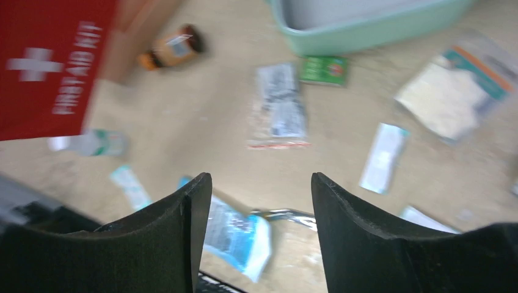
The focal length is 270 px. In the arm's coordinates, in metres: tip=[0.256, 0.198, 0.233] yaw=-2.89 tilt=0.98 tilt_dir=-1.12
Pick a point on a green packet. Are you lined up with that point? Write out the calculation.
Green packet: pixel (324, 69)
Going straight down, the gripper lands at: (310, 170)
Gap right in the picture ~ 0.025 m
Gap up in the picture ~ 0.132 m
Picture right, in the arm's axes = (cos(yaw), sin(yaw)) = (cos(-2.89), sin(-2.89)) = (-0.969, -0.249)
Picture up, in the arm's axes = (-sin(yaw), cos(yaw)) = (0.249, -0.969)
Move = gap right * picture right + gap up * picture up = 0.025 * (-0.969, -0.249) + 0.132 * (0.249, -0.969) = (0.009, -0.134) m
Target = tip + move = (0.256, 0.198) + (0.009, -0.134) = (0.265, 0.064) m
Length of the move = sqrt(0.009**2 + (-0.134)**2) = 0.134 m
Lined up (within 0.02 m)? 0.134 >= 0.02, so no
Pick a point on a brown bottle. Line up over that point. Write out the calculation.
Brown bottle: pixel (177, 48)
Going straight down, the gripper lands at: (310, 170)
Gap right in the picture ~ -0.186 m
Gap up in the picture ~ 0.180 m
Picture right, in the arm's axes = (cos(yaw), sin(yaw)) = (cos(-2.89), sin(-2.89)) = (-0.969, -0.249)
Picture up, in the arm's axes = (-sin(yaw), cos(yaw)) = (0.249, -0.969)
Move = gap right * picture right + gap up * picture up = -0.186 * (-0.969, -0.249) + 0.180 * (0.249, -0.969) = (0.225, -0.128) m
Target = tip + move = (0.256, 0.198) + (0.225, -0.128) = (0.481, 0.070) m
Length of the move = sqrt(0.225**2 + (-0.128)**2) = 0.259 m
Lined up before moving (within 0.02 m)? 0.259 >= 0.02, so no
